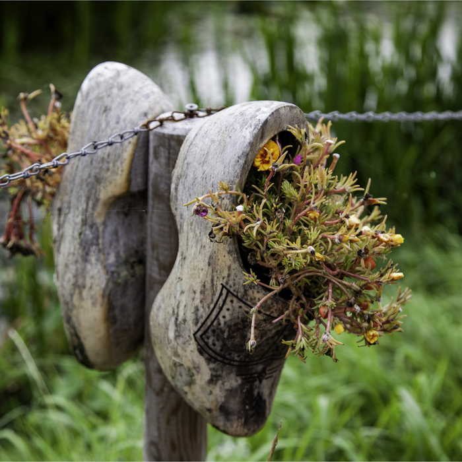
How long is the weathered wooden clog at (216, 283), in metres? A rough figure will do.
Around 0.28 metres.
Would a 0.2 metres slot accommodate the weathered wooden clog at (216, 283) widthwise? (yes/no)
Yes.
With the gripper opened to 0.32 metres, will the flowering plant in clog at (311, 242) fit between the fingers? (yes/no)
Yes.
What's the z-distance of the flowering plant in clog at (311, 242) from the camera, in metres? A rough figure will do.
Around 0.55 metres.
